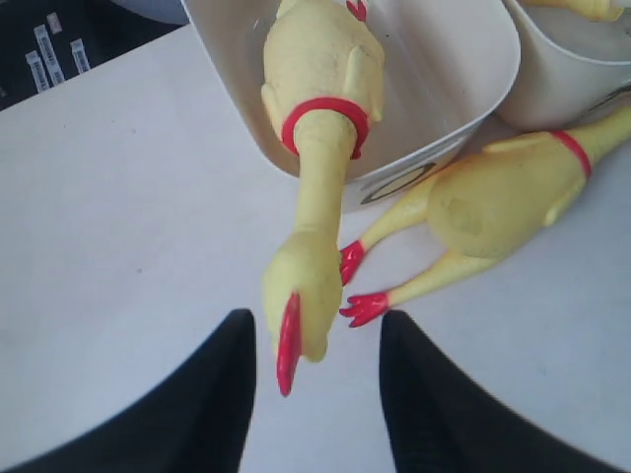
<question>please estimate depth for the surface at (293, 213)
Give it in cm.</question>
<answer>44.1 centimeters</answer>
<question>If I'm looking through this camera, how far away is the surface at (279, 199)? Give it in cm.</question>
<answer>44.5 centimeters</answer>
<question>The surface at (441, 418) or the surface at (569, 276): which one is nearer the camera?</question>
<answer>The surface at (441, 418)</answer>
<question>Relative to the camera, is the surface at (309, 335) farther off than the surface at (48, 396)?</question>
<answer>No</answer>
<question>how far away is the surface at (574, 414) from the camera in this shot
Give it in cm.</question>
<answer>38.5 centimeters</answer>
